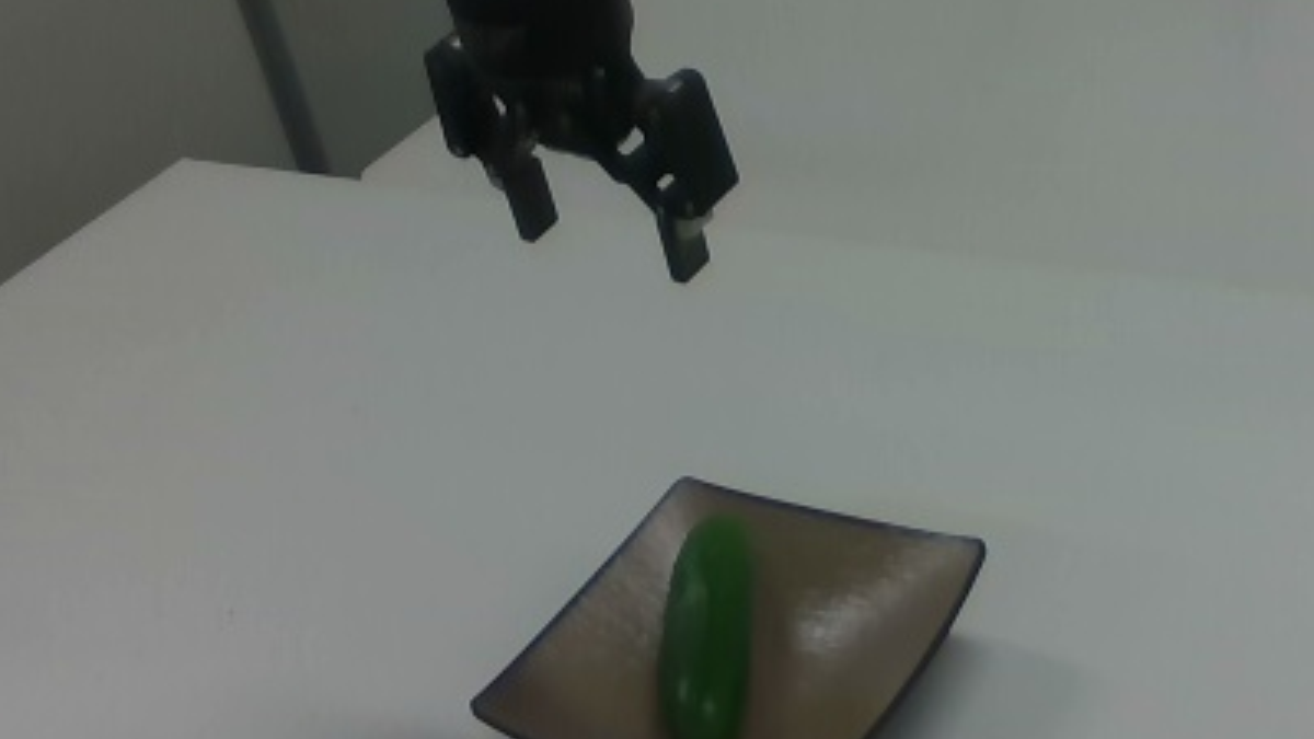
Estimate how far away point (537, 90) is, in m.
0.868
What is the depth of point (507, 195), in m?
0.930
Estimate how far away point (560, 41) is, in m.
0.819
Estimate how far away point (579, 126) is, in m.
0.854
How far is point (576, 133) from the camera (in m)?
0.857
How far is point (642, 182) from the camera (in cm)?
86.5
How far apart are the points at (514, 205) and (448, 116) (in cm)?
5.1
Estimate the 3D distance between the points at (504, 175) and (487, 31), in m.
0.121
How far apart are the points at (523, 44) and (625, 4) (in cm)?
5.2
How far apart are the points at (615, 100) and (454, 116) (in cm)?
10.6
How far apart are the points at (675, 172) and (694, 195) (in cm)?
1.3
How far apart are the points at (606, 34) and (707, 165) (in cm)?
7.4
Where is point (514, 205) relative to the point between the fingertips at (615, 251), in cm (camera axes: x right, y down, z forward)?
-4.8, -2.2, 0.3
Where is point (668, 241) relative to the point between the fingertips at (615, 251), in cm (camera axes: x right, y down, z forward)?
2.8, -0.2, -4.6
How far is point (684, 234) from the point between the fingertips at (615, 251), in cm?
6.1
